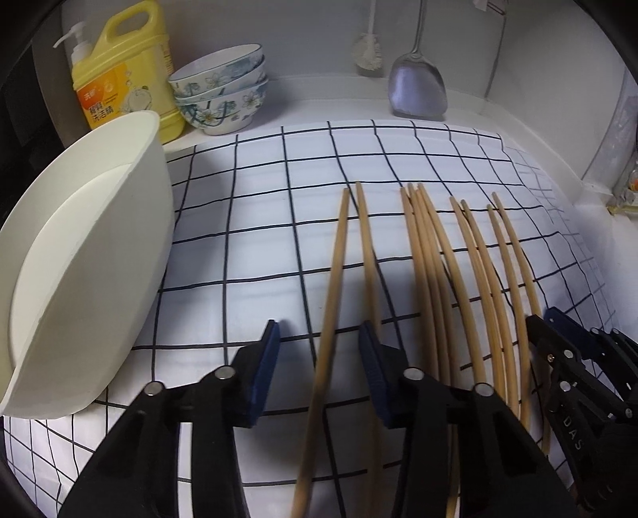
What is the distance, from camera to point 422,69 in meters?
0.222

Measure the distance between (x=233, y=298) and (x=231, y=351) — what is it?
3.1 cm

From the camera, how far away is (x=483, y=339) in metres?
0.122

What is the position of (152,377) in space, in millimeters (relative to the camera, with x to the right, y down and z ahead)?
(-96, 64, 106)

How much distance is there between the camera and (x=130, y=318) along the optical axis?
0.101 meters

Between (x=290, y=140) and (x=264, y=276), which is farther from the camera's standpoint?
(x=290, y=140)

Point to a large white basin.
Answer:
[88, 255]

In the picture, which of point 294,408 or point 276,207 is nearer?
point 294,408

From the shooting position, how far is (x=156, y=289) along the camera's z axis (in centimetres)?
12.7

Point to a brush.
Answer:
(369, 48)

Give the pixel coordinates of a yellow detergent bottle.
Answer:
[124,80]

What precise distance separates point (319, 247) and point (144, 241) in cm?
10.6

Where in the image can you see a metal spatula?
(417, 88)

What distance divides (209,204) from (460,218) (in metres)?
0.203

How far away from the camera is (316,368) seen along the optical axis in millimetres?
116

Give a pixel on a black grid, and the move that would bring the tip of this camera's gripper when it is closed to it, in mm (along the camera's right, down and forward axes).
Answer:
(259, 219), offset (-42, -68, 39)

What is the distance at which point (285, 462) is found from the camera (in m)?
0.089

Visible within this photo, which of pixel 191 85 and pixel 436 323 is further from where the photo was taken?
pixel 191 85

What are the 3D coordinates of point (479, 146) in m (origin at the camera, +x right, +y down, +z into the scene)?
(0.197, -0.148, 0.227)

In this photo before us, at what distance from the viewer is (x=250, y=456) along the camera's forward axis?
8.9cm

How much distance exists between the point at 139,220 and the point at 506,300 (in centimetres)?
23.3

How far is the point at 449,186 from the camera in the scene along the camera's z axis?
19.7 cm
